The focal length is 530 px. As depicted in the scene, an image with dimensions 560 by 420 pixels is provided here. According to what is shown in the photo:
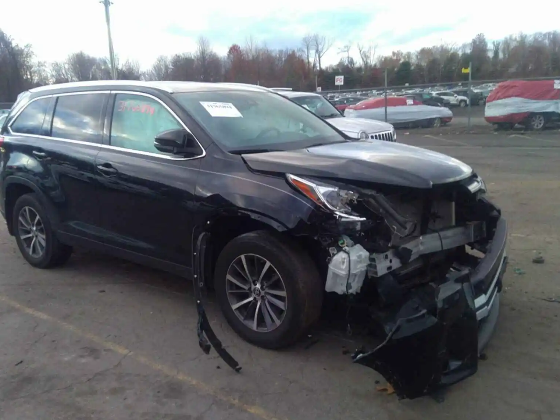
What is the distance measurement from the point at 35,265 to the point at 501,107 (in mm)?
19589

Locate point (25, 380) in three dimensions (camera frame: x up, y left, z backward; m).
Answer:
(-1.15, 1.73, -3.54)

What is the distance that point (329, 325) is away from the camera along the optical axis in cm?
429

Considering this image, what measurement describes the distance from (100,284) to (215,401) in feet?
8.21

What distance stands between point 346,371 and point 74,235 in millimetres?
3011

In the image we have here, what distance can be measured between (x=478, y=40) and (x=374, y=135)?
5046cm

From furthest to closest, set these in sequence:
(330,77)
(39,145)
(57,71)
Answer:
(57,71)
(330,77)
(39,145)

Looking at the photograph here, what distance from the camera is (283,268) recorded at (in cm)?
356

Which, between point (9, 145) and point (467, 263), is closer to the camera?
point (467, 263)

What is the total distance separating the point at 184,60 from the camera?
5412 cm

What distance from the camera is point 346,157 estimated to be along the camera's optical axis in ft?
12.7

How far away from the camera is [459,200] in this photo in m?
4.03

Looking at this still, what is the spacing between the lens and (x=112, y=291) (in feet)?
16.8

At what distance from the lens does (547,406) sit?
3.19 metres

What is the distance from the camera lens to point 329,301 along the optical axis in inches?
153

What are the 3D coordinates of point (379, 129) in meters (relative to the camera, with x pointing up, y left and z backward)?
(1.58, -1.94, -10.56)

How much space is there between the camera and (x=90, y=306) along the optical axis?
4.76 metres

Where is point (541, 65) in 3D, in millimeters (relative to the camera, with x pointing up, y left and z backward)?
(10516, -19024, -39821)

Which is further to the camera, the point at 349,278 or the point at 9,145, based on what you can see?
the point at 9,145

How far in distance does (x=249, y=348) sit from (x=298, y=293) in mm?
699

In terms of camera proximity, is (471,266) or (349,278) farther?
(471,266)

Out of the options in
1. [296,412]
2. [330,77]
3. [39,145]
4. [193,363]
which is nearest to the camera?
[296,412]

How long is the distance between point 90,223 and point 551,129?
19.7 meters
